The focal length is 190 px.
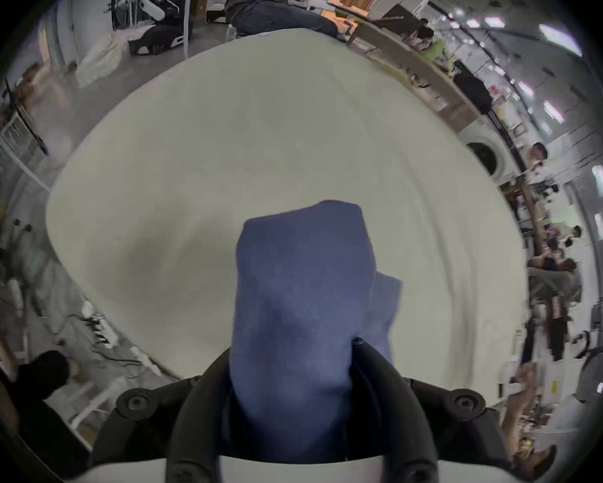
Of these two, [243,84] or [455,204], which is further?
[455,204]

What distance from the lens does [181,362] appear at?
14.1cm

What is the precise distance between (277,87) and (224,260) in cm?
30.8

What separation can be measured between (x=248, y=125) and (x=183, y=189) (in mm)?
125

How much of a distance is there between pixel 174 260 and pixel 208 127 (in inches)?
7.02

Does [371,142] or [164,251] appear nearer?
[164,251]

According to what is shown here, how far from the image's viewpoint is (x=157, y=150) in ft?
0.579

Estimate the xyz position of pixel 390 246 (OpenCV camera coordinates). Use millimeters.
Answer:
(127, 7, 252)

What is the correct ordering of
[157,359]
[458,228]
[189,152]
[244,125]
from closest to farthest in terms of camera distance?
[157,359] → [189,152] → [244,125] → [458,228]

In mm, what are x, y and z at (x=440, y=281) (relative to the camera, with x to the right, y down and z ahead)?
(249, 69, 276)

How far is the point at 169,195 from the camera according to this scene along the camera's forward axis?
0.565ft

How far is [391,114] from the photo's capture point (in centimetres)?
37.2

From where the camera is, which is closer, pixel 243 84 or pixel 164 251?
pixel 164 251

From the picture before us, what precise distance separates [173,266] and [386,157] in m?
0.358

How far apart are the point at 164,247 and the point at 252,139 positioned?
0.555 ft

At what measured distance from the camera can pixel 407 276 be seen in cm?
25.1

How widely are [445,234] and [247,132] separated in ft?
1.296

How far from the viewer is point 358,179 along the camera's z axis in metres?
0.261

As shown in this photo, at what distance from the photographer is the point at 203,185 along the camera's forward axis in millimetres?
188

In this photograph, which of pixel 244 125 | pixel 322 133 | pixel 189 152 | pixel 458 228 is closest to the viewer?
pixel 189 152

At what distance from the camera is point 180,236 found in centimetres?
16.7

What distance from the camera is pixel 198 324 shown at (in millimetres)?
155

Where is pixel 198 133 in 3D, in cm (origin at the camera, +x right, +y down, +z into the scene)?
(-13.4, -14.2, 19.9)
